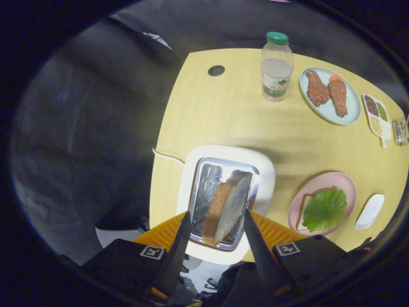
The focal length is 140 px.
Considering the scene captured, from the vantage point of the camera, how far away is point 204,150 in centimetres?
18.2

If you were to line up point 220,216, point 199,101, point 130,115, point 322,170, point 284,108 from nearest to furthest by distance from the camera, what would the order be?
point 220,216
point 322,170
point 284,108
point 199,101
point 130,115

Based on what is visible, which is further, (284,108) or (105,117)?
(105,117)

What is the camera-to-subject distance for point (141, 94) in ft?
1.581

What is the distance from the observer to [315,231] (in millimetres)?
216

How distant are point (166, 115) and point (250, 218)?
411mm

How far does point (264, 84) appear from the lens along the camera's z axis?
249 mm

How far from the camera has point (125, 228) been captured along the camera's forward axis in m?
0.597

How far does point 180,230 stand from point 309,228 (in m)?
0.325

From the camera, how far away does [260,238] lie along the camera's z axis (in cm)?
7.9

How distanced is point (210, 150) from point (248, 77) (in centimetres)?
31.8

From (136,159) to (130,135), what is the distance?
132 millimetres

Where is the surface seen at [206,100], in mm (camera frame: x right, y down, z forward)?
(4, -174, 377)

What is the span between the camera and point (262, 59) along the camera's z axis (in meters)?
0.166

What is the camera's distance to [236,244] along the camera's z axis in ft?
0.501

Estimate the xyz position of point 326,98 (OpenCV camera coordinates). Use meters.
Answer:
(0.308, -0.172, 0.227)

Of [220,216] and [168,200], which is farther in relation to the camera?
[168,200]

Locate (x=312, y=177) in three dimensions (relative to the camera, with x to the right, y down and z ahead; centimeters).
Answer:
(25.2, 6.2, 25.4)

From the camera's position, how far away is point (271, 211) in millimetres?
284

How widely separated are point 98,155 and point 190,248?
478mm

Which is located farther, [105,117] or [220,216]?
[105,117]

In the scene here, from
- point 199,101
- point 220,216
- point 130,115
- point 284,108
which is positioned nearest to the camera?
point 220,216

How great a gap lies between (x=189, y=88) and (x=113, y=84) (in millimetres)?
285
